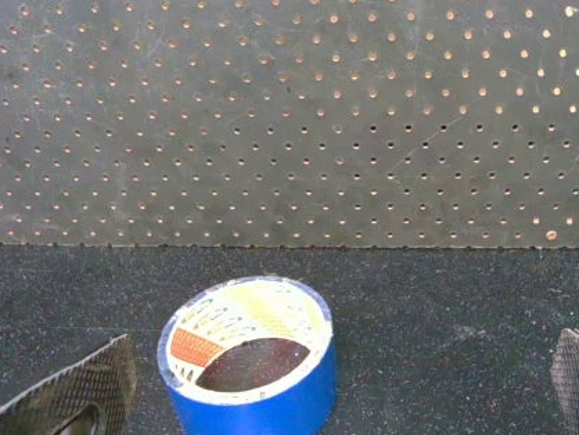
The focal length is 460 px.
lateral/vertical alignment correction for the tape near 248,359 left 6.4cm, down 15.0cm
Find the distance between the tape near 248,359 and the camera. about 28.5cm
Am I to the right of the pegboard near 388,111, meaning I should slide left? Write 1 for yes and 0 for no. 0
Ignoring left-right and up-down, how far ahead of the fingers along the approach axis is the pegboard near 388,111? about 24.4cm
